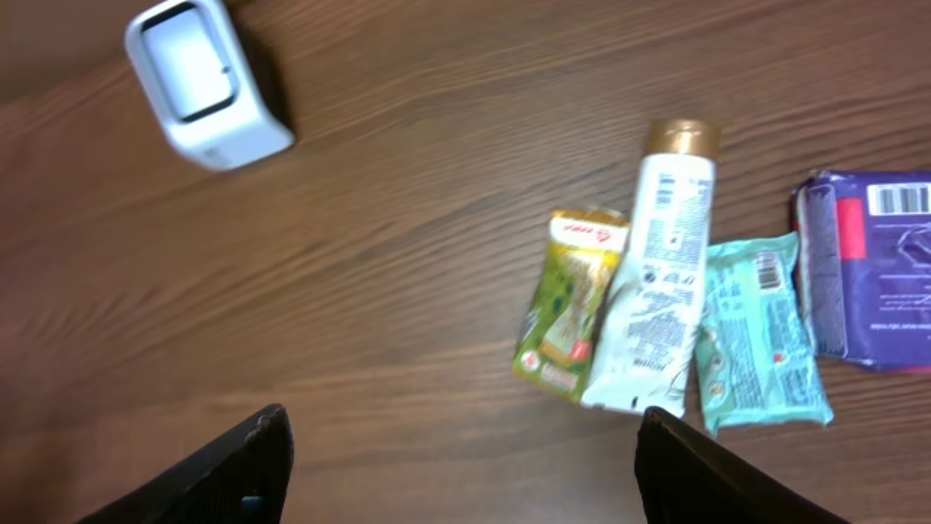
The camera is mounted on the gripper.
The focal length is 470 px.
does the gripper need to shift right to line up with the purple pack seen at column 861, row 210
yes
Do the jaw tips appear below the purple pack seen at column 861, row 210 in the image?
yes
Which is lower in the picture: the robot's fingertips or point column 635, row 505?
point column 635, row 505
